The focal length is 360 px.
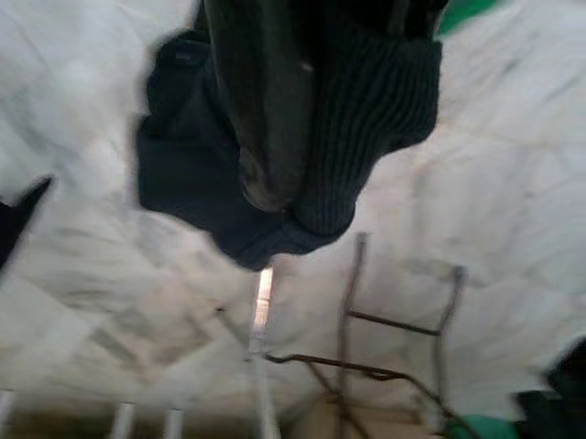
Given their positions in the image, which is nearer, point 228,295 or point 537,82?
point 537,82

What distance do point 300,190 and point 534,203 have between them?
1224 mm

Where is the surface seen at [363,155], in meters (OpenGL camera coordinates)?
(0.013, 0.014, -0.070)

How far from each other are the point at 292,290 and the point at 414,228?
1.311ft

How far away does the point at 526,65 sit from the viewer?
85.5 cm

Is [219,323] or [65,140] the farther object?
[219,323]

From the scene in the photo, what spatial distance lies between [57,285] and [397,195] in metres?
0.951

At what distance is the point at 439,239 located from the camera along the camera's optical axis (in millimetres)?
1086

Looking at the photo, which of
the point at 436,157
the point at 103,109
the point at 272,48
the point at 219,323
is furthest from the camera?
the point at 219,323

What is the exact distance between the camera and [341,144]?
7.0 cm

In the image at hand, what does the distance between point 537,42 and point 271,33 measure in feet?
3.346

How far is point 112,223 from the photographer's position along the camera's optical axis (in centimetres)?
90.6

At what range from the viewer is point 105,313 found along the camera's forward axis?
1.072 meters

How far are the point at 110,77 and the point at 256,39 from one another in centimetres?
80.7

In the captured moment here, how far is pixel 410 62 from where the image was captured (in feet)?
0.222

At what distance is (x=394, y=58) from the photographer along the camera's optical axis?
2.62 inches

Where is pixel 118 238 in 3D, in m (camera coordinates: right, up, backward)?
(-0.446, -0.032, -0.930)

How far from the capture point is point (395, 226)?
1026 millimetres

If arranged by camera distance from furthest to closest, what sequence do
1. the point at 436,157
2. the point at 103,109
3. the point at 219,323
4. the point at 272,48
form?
the point at 219,323 → the point at 436,157 → the point at 103,109 → the point at 272,48

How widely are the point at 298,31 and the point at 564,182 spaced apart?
125.8cm

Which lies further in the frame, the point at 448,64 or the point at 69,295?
the point at 69,295

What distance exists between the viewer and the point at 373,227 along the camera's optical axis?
1.013 metres

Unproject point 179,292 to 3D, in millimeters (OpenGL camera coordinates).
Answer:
(-330, -193, -1062)
